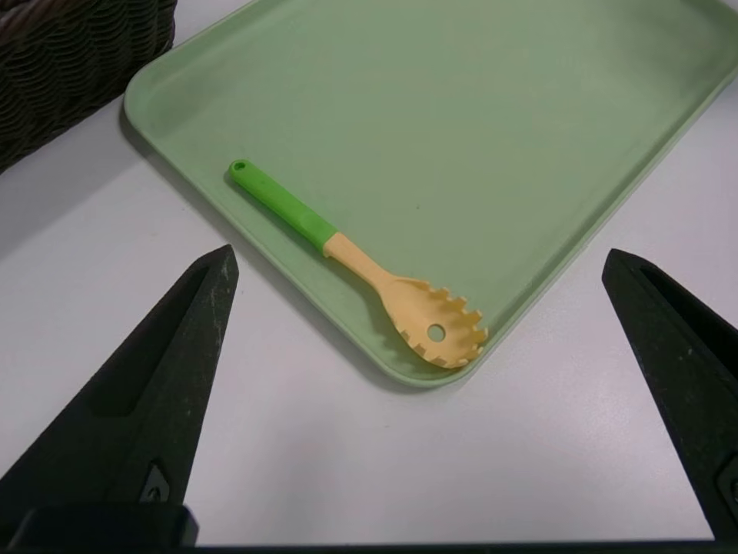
Between the spoon at (362, 266) and point (407, 108), the greater distance from the camera belongs to point (407, 108).
Between point (262, 404) and point (159, 149), the greater distance from the camera belongs to point (159, 149).
Between point (679, 103) and point (516, 526), the greater distance from the camera belongs to point (679, 103).
Between point (679, 94) and point (546, 449), the greater distance from the camera belongs to point (679, 94).
Point (516, 526) and the spoon at (362, 266) sit about 0.15 metres from each other.
